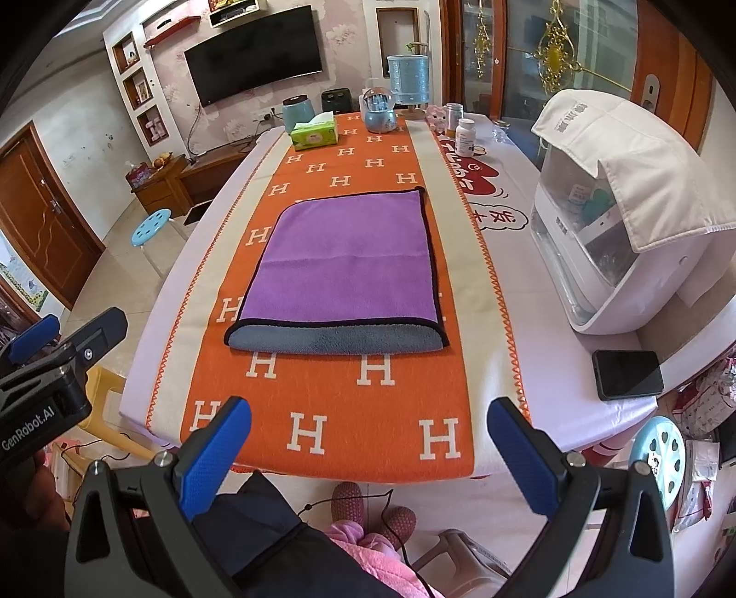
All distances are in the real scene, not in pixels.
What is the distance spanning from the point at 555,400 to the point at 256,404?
375 millimetres

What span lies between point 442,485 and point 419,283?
83.6 centimetres

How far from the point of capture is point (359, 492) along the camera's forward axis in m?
0.84

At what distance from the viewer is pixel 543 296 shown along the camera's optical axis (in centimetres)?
36.8

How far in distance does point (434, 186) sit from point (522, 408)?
46.3 centimetres

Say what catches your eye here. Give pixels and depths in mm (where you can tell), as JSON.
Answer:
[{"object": "towel", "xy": [343, 262], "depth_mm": 431}, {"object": "phone", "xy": [628, 374]}, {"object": "tissue box", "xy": [313, 132], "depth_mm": 678}]

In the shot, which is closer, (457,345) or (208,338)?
(457,345)

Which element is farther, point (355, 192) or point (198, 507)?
point (355, 192)

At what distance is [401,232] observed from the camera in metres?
0.46

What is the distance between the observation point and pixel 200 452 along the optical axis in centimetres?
7.0

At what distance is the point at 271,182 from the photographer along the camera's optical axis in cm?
62.9

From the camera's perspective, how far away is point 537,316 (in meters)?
0.35

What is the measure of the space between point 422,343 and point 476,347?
72 mm

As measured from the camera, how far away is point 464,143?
58.6 centimetres

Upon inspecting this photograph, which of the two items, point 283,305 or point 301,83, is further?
point 301,83

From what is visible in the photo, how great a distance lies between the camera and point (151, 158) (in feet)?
6.08

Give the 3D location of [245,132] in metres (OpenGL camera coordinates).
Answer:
(-1.117, 1.658, -1.958)

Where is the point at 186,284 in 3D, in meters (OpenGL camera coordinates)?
(-0.351, 0.062, -0.458)
